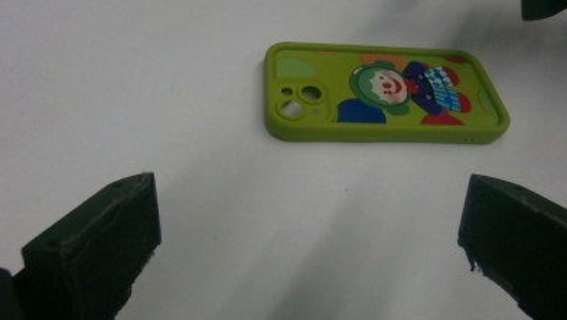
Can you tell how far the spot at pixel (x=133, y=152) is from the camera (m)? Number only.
0.173
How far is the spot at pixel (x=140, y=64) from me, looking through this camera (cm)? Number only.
21.0
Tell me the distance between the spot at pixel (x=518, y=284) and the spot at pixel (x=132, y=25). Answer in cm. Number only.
26.4
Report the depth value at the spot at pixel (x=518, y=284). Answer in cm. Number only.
6.6
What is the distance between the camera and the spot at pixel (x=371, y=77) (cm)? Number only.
20.5
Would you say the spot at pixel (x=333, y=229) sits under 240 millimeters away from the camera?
Yes.
